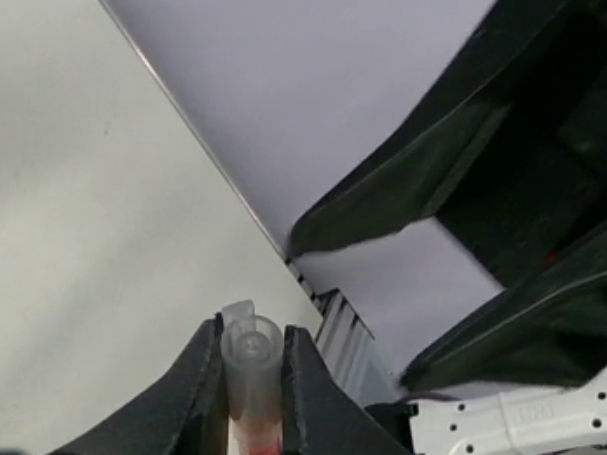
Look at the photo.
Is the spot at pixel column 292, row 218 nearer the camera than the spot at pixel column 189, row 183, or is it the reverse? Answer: The spot at pixel column 189, row 183.
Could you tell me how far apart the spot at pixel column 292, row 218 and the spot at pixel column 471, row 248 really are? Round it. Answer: 0.63 metres.
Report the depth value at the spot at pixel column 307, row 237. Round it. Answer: 0.19 metres.
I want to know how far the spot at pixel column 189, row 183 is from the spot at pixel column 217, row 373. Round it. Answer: 0.63 metres.
